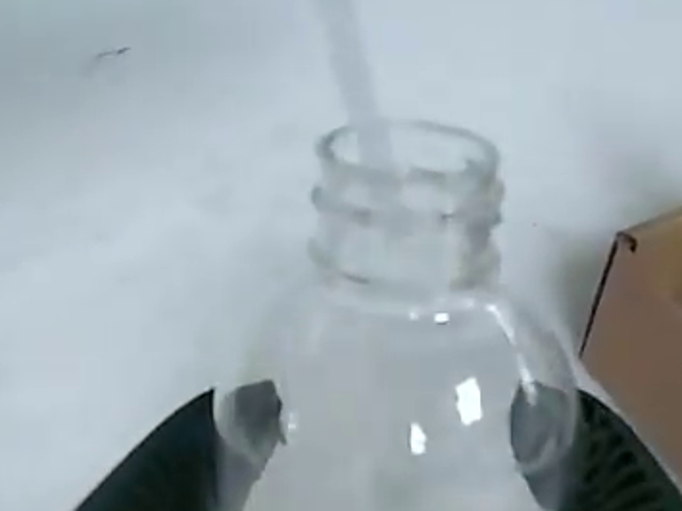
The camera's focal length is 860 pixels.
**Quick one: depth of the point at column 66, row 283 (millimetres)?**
Around 259 millimeters

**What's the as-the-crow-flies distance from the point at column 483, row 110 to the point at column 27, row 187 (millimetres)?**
Around 157 millimeters

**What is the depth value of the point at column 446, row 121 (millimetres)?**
Around 312 millimeters

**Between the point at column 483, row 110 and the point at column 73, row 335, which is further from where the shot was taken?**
The point at column 483, row 110

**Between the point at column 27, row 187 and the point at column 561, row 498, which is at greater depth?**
The point at column 27, row 187

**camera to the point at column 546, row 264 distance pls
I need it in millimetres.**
Around 267 millimeters

